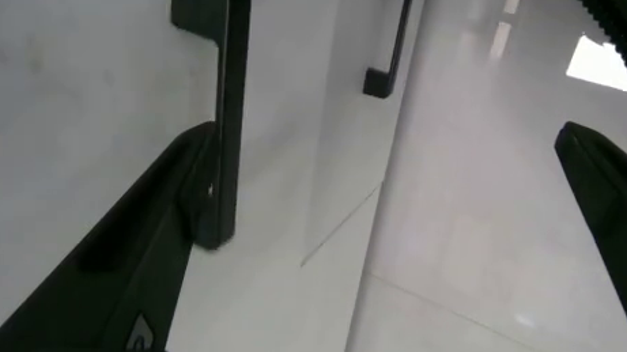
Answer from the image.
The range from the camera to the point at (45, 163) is 0.150 meters.
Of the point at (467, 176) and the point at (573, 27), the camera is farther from the point at (467, 176).
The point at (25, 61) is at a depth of 0.134 meters.
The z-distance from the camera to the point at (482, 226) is 0.501 meters.
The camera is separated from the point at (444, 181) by 0.494 meters.
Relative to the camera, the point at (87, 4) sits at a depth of 0.142 meters.
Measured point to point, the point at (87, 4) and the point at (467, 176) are 0.417 meters apart.
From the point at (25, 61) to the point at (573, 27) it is 0.403 meters.
